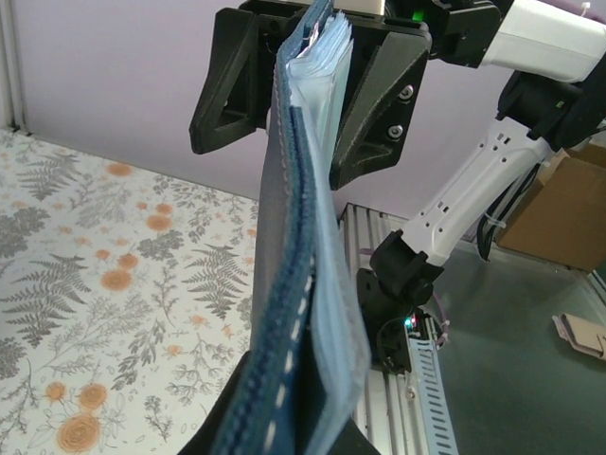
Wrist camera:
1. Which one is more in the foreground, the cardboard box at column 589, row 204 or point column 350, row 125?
point column 350, row 125
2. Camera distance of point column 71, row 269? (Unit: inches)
21.7 inches
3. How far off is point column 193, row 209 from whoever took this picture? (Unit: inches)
29.0 inches
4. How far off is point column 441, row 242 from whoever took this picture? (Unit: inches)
20.9 inches
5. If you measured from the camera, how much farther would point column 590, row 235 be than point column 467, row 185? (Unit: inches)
15.1 inches
